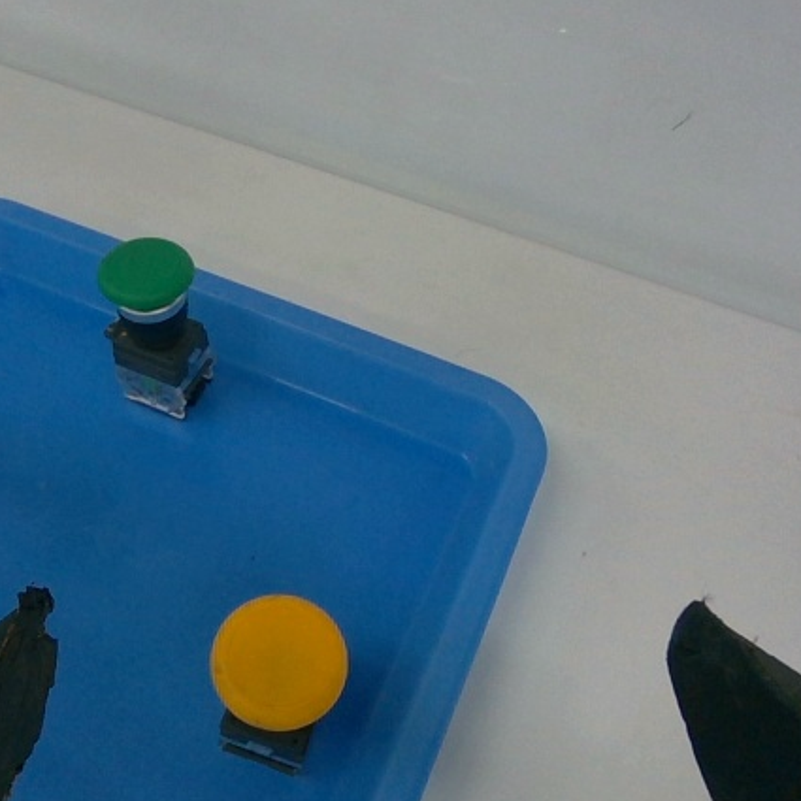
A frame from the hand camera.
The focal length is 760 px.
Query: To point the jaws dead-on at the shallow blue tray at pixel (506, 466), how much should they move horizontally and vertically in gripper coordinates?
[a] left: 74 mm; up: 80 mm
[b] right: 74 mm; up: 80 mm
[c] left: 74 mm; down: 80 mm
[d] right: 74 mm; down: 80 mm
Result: [d]
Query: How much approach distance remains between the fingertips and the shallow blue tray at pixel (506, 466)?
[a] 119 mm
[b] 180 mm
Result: [b]
